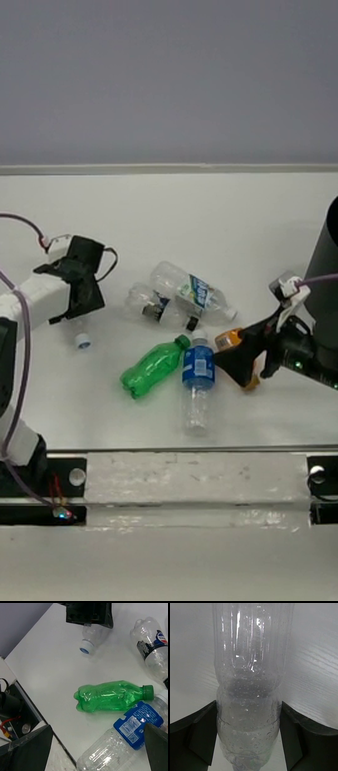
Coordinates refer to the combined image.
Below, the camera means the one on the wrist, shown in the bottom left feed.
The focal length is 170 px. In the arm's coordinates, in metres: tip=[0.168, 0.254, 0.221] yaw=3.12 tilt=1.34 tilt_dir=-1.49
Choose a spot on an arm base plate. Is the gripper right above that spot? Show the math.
Arm base plate: pixel (18, 724)
Going straight down, the gripper lands at: (146, 758)
Gap right in the picture: about -0.340 m
Gap up in the picture: about 0.114 m
Picture right, in the arm's axes = (cos(yaw), sin(yaw)) = (cos(3.12), sin(3.12)) = (-1.000, 0.022)
Picture up, in the arm's axes = (-sin(yaw), cos(yaw)) = (-0.022, -1.000)
Move = gap right * picture right + gap up * picture up = -0.340 * (-1.000, 0.022) + 0.114 * (-0.022, -1.000) = (0.337, -0.121) m
Goal = tip + move = (0.168, 0.254) + (0.337, -0.121) = (0.505, 0.133) m
Distance to move = sqrt(0.337^2 + (-0.121)^2) = 0.358 m
Lined up (within 0.02 m)? 0.358 >= 0.02, so no
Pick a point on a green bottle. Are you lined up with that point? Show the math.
Green bottle: pixel (111, 695)
Going straight down, the gripper lands at: (146, 758)
Gap right in the picture: about -0.042 m
Gap up in the picture: about 0.114 m
Picture right, in the arm's axes = (cos(yaw), sin(yaw)) = (cos(3.12), sin(3.12)) = (-1.000, 0.022)
Picture up, in the arm's axes = (-sin(yaw), cos(yaw)) = (-0.022, -1.000)
Move = gap right * picture right + gap up * picture up = -0.042 * (-1.000, 0.022) + 0.114 * (-0.022, -1.000) = (0.039, -0.115) m
Goal = tip + move = (0.168, 0.254) + (0.039, -0.115) = (0.207, 0.139) m
Distance to move = sqrt(0.039^2 + (-0.115)^2) = 0.121 m
Lined up (within 0.02 m)? 0.121 >= 0.02, so no
